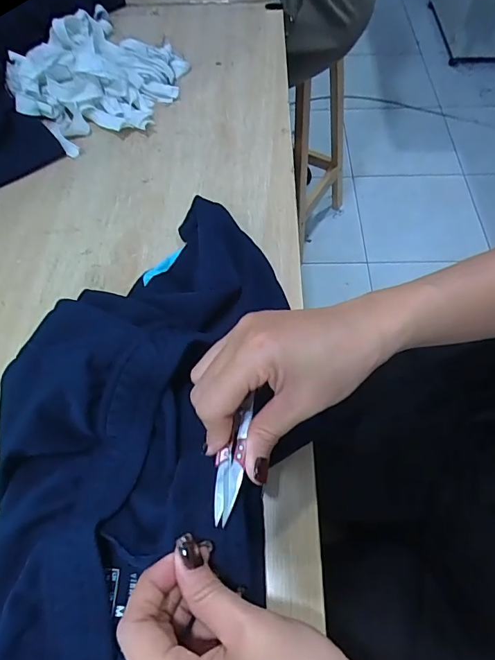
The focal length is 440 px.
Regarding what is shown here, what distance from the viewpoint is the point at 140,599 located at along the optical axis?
20.7cm

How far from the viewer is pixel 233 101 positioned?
1.785 feet

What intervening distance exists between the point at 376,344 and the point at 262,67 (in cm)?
46.5

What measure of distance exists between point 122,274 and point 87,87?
243mm

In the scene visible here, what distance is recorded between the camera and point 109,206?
1.488 feet

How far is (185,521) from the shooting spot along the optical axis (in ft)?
0.84

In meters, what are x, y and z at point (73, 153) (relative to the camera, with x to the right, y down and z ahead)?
(-0.193, -0.196, 0.492)

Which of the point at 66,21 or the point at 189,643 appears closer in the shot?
the point at 189,643

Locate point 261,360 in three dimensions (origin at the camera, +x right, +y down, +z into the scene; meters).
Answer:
(0.008, 0.017, 0.240)

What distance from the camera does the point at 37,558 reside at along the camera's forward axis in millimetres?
266

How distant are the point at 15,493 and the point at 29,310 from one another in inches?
6.56

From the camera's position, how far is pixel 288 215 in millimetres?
455

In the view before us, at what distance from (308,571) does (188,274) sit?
254mm

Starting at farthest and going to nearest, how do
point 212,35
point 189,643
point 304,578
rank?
point 212,35 > point 304,578 > point 189,643

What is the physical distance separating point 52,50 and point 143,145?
0.17 metres

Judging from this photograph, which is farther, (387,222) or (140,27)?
(387,222)

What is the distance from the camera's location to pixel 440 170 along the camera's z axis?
1589 millimetres

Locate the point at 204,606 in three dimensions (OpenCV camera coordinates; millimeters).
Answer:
(-20, 131, 207)

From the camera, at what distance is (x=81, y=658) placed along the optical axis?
0.24m

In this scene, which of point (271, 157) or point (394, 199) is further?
point (394, 199)

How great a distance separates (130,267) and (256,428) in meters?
0.24

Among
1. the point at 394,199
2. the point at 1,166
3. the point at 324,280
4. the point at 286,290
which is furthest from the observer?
the point at 394,199

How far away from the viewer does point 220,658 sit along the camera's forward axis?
185mm
